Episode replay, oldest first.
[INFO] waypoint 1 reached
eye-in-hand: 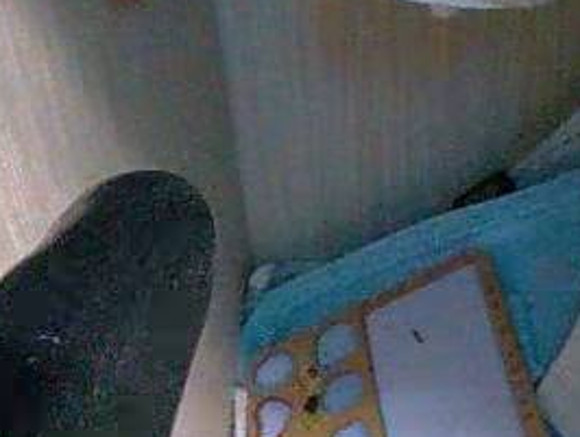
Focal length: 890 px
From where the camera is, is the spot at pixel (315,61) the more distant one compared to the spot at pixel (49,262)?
Yes.
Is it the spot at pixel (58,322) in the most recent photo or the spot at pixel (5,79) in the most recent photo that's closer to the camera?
The spot at pixel (58,322) in the most recent photo.
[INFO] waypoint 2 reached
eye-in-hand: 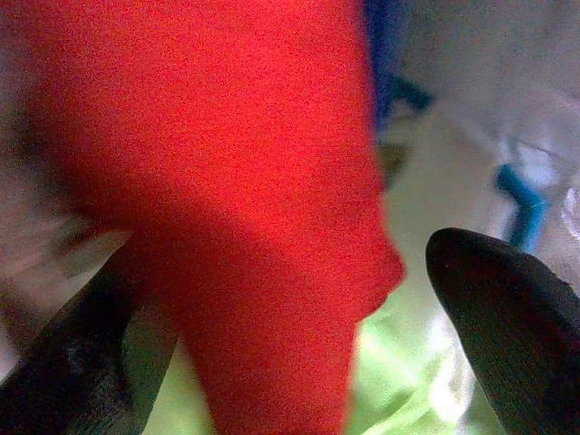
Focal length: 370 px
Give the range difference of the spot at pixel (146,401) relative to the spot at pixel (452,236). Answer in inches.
-0.8 inches.
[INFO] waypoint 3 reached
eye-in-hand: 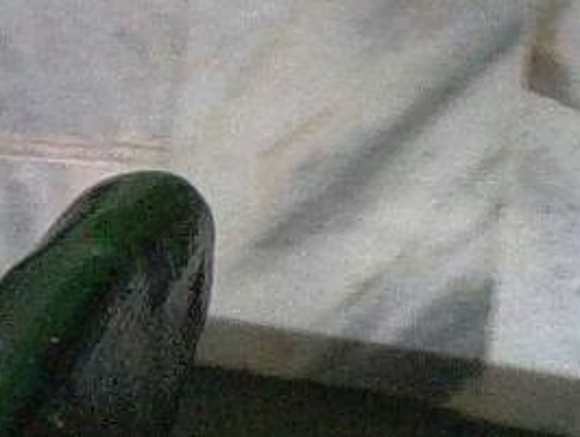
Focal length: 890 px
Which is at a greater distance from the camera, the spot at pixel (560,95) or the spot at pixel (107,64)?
The spot at pixel (107,64).
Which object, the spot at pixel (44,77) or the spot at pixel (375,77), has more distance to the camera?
The spot at pixel (44,77).
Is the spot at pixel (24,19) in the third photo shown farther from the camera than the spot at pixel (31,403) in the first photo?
Yes.
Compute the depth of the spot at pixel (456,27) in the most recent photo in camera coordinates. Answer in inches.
26.4 inches.
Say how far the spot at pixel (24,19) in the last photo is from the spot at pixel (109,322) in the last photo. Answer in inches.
32.5 inches.
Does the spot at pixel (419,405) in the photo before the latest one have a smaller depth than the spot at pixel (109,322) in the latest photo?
No.
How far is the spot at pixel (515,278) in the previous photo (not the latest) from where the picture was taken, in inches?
2.7 inches.
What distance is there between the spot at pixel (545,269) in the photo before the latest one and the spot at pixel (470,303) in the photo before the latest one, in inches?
0.7 inches.
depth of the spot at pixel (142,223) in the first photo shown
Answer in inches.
3.6 inches.
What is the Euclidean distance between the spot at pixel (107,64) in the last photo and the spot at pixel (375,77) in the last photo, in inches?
10.0 inches.
